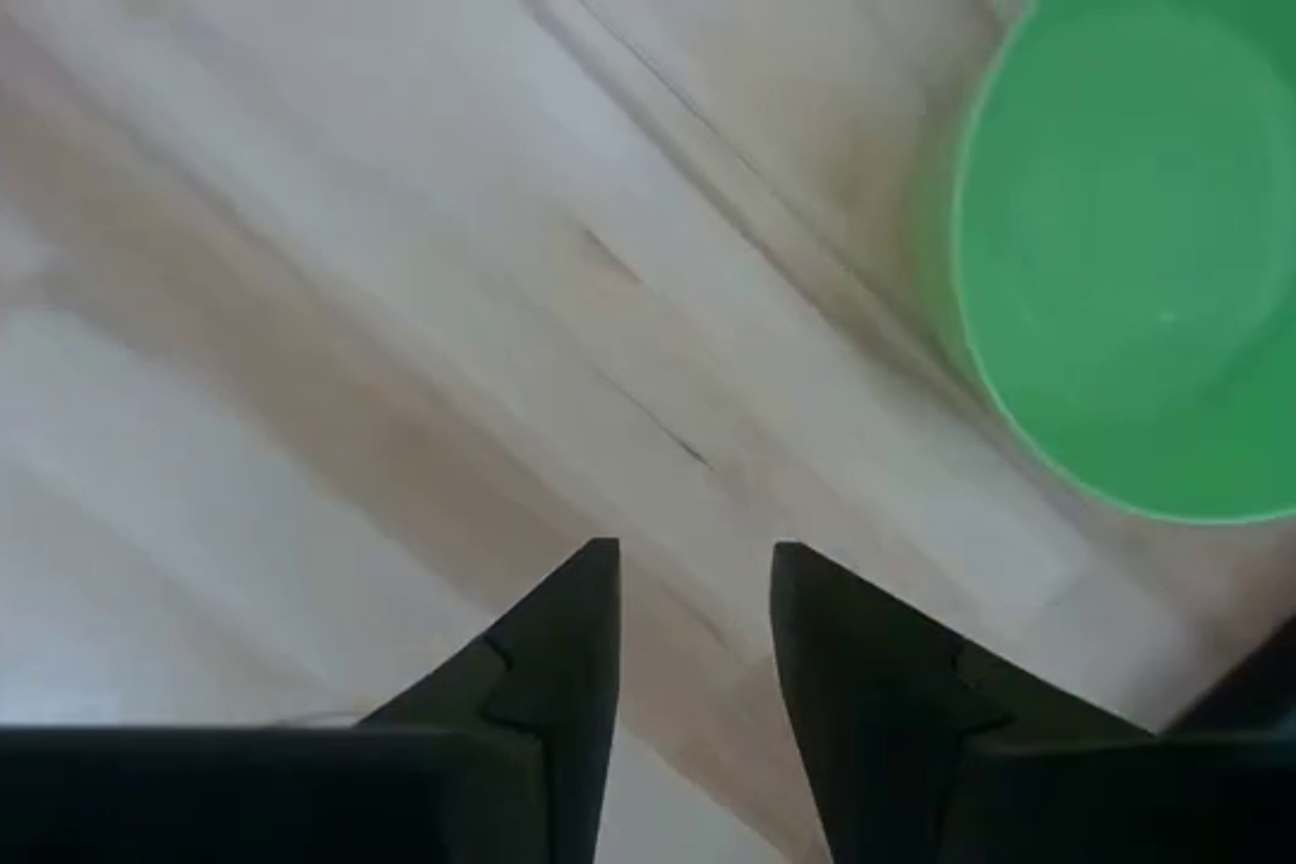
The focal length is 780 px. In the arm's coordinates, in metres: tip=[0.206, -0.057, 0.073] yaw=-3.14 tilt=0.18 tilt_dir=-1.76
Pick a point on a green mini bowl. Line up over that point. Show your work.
Green mini bowl: pixel (1155, 193)
Where the gripper would land: (663, 449)
Offset right in the picture ≈ 0.121 m
Offset up in the picture ≈ 0.064 m
Picture right, in the arm's axes = (cos(yaw), sin(yaw)) = (cos(-3.14), sin(-3.14)) = (-1.000, -0.002)
Picture up, in the arm's axes = (-sin(yaw), cos(yaw)) = (0.002, -1.000)
Move = offset right × picture right + offset up × picture up = 0.121 × (-1.000, -0.002) + 0.064 × (0.002, -1.000) = (-0.121, -0.064) m
Goal = tip + move = (0.206, -0.057) + (-0.121, -0.064) = (0.085, -0.121) m
Distance to move = √((-0.121)² + (-0.064)²) = 0.137 m
Lined up already (within 0.02 m)? 0.137 ≥ 0.02, so no
